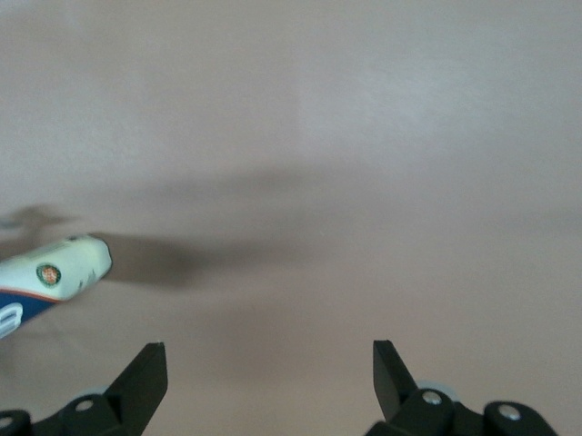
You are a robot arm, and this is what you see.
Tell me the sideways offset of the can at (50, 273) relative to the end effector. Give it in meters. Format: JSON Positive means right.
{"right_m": -0.268}
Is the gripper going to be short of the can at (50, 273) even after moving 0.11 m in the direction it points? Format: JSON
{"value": true}
